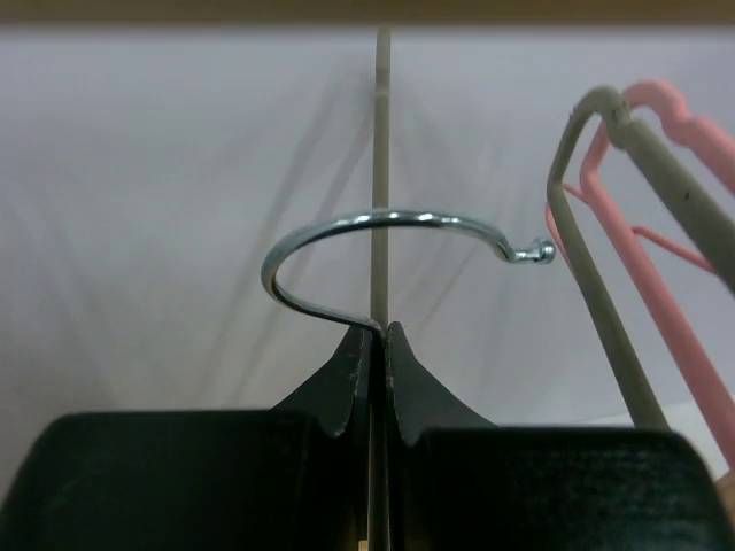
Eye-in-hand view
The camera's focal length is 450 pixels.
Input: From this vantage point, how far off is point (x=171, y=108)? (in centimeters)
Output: 24.7 centimeters from the camera.
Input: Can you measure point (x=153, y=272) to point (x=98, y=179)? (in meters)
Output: It's about 0.076 meters.
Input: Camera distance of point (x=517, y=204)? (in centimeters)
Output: Its depth is about 34.7 centimeters.
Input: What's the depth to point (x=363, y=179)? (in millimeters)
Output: 304 millimeters from the camera.
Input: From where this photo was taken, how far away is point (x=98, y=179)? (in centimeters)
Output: 26.5 centimeters.
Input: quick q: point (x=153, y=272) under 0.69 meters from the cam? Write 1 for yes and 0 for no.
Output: 1
